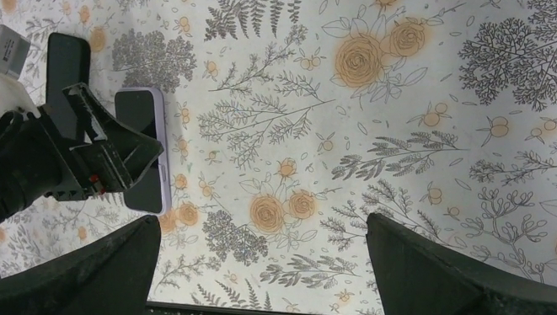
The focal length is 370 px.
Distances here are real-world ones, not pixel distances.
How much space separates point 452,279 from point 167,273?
42.9 cm

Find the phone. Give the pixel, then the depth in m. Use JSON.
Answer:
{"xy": [152, 189], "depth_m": 0.427}

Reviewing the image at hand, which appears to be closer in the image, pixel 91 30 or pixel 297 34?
pixel 297 34

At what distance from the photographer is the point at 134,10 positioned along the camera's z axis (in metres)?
0.421

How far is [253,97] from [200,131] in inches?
3.02

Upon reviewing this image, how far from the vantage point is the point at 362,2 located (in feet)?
1.012

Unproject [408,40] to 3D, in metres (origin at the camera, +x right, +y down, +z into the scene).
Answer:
(0.102, -0.092, 0.296)

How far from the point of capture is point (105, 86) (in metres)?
0.458

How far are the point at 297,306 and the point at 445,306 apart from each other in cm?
31.3

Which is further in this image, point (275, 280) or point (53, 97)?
point (53, 97)

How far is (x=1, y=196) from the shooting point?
26.6 cm

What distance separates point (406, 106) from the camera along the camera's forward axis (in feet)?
0.992

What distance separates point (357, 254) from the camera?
1.101 ft

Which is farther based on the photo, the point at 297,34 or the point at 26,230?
the point at 26,230

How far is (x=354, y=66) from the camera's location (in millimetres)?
317

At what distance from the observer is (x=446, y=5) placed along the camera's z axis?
0.926 feet

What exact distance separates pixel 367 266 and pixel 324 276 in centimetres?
4.5

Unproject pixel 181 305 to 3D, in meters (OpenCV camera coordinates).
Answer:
(-0.124, 0.188, 0.447)
